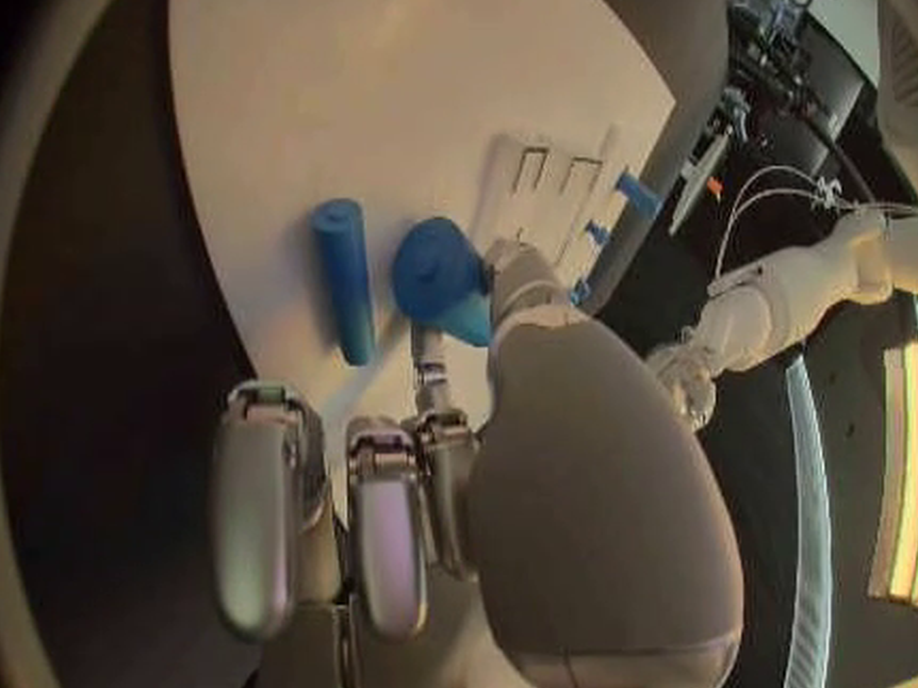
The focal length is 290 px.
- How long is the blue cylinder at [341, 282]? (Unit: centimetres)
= 5.0
